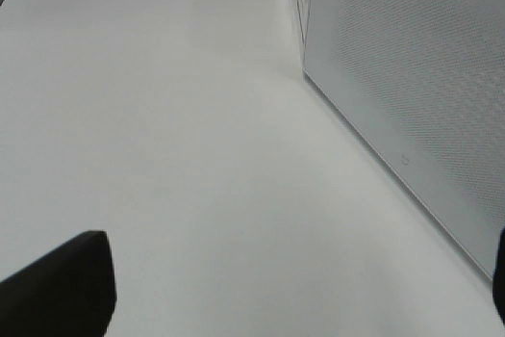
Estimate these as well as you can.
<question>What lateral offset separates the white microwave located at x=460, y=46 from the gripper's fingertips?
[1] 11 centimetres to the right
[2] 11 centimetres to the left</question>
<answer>[1]</answer>
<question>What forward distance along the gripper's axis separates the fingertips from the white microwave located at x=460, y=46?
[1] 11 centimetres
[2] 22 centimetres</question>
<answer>[2]</answer>
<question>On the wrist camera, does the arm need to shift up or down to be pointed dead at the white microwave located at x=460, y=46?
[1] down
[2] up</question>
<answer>[2]</answer>
